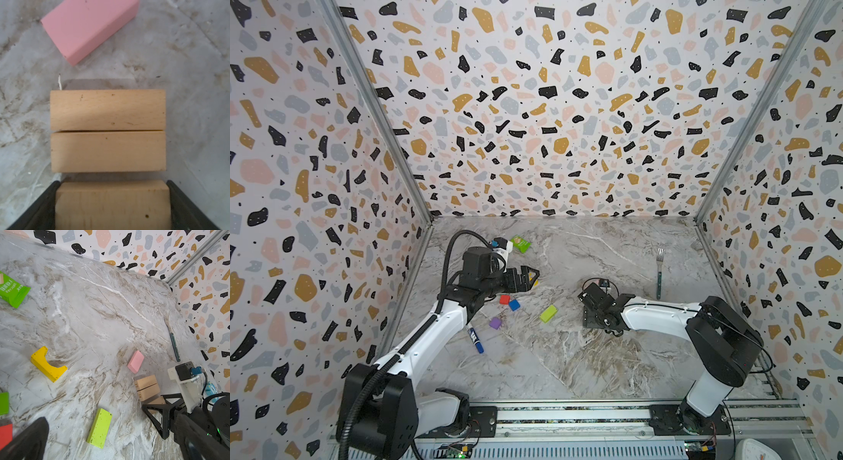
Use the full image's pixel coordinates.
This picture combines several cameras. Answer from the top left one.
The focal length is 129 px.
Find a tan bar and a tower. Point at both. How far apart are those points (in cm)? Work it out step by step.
Tan bar: pixel (112, 207), depth ≈ 8.3 cm
Tower: pixel (108, 151), depth ≈ 8.3 cm
Gap across the image ≈ 3.4 cm
Depth gap = 8.3 - 8.3 = 0.0 cm
Straight-line distance = √(gap across the image² + depth gap²) = √(3.4² + 0.0²) = 3.4 cm
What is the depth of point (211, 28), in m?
0.096
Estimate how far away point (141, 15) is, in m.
0.096
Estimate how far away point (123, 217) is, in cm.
8.2
